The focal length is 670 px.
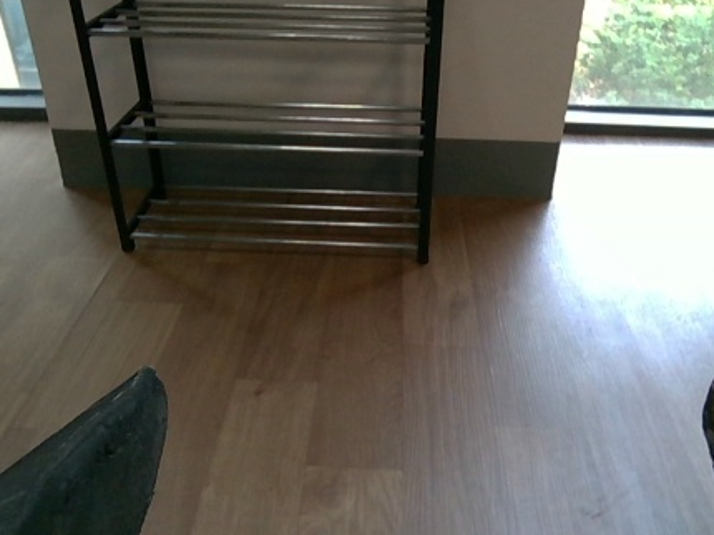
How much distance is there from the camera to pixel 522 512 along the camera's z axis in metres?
0.68

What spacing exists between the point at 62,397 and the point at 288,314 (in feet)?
0.99

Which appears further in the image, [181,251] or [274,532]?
[181,251]

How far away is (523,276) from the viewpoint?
39.87 inches

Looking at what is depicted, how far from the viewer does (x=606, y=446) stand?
2.445ft

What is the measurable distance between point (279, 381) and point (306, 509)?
185 millimetres

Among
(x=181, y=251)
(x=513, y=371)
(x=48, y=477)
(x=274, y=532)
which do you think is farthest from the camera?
(x=181, y=251)

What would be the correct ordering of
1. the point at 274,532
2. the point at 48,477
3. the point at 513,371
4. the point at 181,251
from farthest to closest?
the point at 181,251
the point at 513,371
the point at 274,532
the point at 48,477

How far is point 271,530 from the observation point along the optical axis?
0.66m

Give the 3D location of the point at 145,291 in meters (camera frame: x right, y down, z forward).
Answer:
(-0.311, 0.035, 0.981)

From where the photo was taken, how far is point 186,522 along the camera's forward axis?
2.190 ft

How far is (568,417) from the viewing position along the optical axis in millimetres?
779

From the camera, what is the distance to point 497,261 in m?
1.05

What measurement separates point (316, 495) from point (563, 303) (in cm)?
47.1

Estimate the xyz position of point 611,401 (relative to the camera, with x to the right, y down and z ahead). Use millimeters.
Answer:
(310, 162, 801)

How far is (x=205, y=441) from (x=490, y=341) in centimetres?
38.8

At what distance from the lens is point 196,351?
87.1 centimetres

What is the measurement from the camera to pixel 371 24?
1.05 m

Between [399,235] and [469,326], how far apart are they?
0.26 m

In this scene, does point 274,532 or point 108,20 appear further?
point 108,20

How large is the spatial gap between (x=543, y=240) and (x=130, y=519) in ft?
3.51

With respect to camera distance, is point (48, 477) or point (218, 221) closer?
point (48, 477)

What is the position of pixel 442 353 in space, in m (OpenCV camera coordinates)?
(0.112, 0.112, 0.869)
